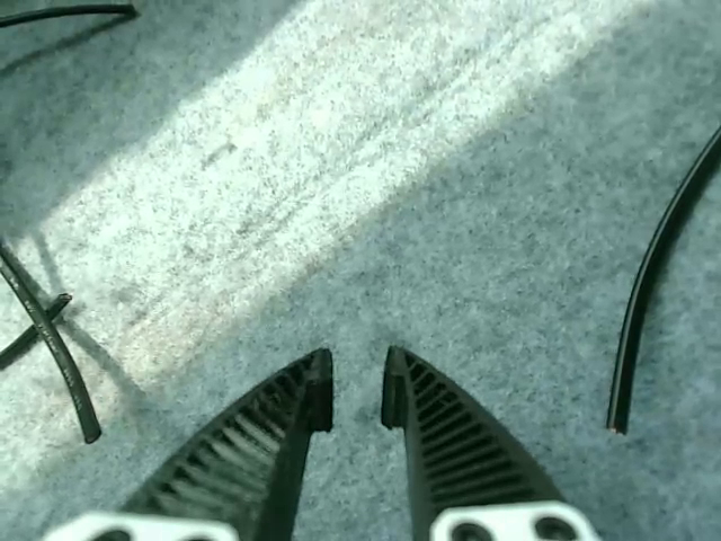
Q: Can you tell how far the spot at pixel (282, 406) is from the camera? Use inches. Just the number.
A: 4.2
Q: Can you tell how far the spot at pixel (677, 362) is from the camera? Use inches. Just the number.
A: 5.7
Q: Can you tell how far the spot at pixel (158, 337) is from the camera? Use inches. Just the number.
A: 7.1
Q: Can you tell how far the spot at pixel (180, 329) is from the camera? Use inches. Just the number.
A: 7.1
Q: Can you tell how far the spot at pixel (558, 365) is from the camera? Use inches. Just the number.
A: 6.0
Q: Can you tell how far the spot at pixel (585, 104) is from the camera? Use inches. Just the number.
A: 6.7
